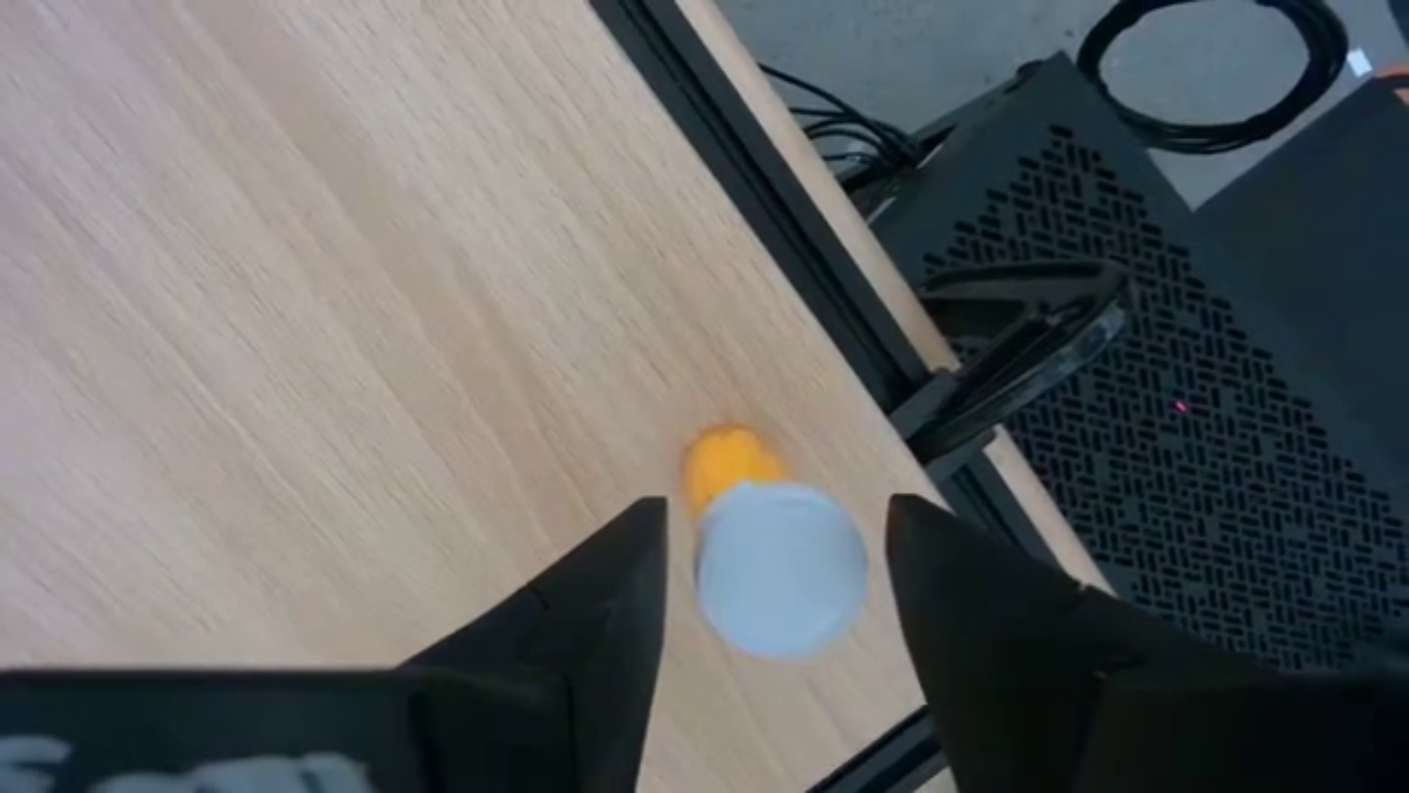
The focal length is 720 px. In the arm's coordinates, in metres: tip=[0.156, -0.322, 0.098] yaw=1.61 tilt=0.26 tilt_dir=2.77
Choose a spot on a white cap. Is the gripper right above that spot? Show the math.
White cap: pixel (780, 567)
Spot straight below the gripper: (777, 521)
Gap right in the picture ≈ 0.000 m
Gap up in the picture ≈ -0.006 m
Picture right, in the arm's axes = (cos(yaw), sin(yaw)) = (cos(1.61), sin(1.61)) = (-0.039, 0.999)
Picture up, in the arm's axes = (-sin(yaw), cos(yaw)) = (-0.999, -0.039)
Move = gap right · picture right + gap up · picture up = 0.000 · (-0.039, 0.999) + (-0.006) · (-0.999, -0.039) = (0.006, 0.000) m
Target = tip + move = (0.156, -0.322) + (0.006, 0.000) = (0.162, -0.322) m
Length of the move = √(0.006² + 0.000²) = 0.006 m
Lined up (within 0.02 m)? 0.006 < 0.02, so yes
